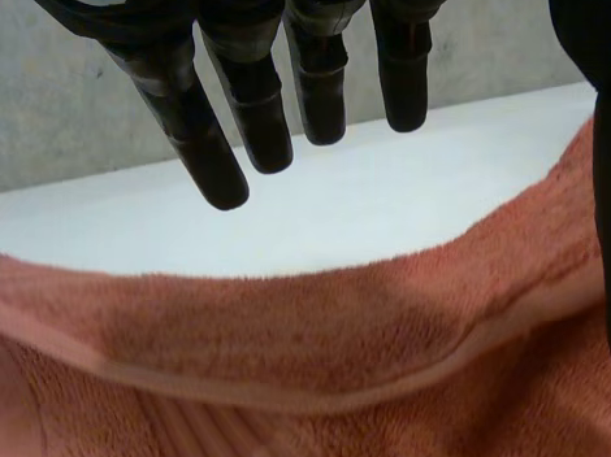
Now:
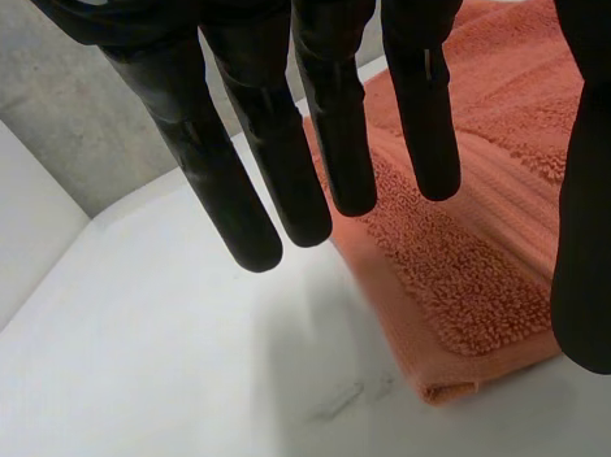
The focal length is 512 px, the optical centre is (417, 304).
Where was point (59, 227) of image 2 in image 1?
out of view
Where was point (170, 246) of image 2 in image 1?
out of view
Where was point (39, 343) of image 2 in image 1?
out of view
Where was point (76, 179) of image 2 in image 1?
out of view
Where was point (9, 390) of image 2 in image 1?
out of view
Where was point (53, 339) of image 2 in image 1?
out of view
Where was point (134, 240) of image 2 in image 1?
out of view
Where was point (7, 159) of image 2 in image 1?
out of view
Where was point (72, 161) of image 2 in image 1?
out of view
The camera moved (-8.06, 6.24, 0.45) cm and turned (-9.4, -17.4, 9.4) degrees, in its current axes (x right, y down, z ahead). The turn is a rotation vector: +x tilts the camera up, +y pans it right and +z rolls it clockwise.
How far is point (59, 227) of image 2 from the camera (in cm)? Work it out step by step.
Same point in image 1: out of view, so can't triangulate
Depth: about 54.1 cm
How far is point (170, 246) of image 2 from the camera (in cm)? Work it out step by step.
Same point in image 1: out of view, so can't triangulate
Depth: about 34.3 cm
